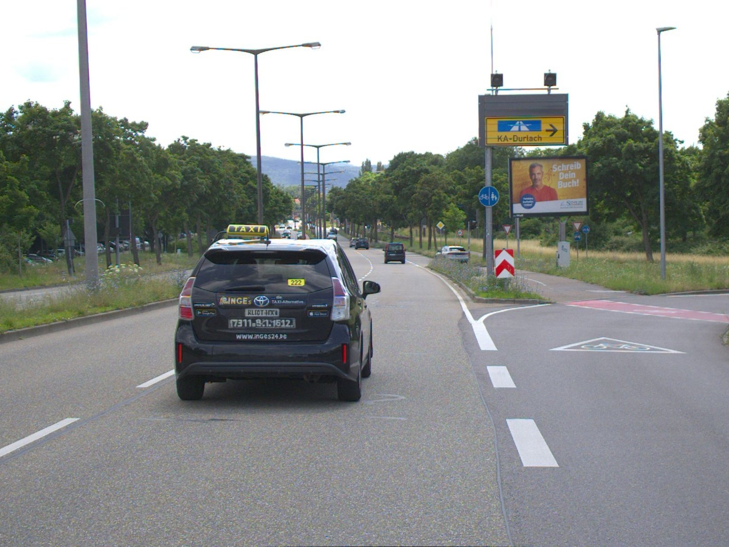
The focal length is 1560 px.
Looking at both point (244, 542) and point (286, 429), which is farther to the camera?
point (286, 429)

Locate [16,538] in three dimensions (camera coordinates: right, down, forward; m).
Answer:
(-1.74, 1.32, 7.85)

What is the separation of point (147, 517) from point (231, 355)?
5114 millimetres

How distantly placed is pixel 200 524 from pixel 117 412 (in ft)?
18.0

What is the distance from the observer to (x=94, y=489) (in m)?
9.40

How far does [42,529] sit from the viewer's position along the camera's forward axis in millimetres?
8110

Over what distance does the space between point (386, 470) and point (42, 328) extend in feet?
51.3

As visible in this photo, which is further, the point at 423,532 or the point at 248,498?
the point at 248,498

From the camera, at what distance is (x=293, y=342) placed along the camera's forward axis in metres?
13.6

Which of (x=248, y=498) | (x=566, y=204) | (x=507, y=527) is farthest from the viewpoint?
(x=566, y=204)

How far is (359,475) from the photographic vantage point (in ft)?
32.9

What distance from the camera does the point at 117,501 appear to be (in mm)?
8975

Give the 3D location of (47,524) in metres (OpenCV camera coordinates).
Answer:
(-1.68, 1.32, 8.29)

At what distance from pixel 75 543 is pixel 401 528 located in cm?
169

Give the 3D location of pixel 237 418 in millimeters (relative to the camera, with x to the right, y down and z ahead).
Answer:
(-1080, 1225, 13303)

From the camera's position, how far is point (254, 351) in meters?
13.5

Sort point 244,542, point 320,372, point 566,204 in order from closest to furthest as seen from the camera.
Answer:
point 244,542 → point 320,372 → point 566,204

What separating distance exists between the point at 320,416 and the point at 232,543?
18.5 feet

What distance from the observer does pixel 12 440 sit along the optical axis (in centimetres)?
1171

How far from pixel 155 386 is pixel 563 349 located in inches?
307

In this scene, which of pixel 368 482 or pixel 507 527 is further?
pixel 368 482

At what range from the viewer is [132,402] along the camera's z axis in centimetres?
1443

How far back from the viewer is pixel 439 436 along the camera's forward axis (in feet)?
39.6
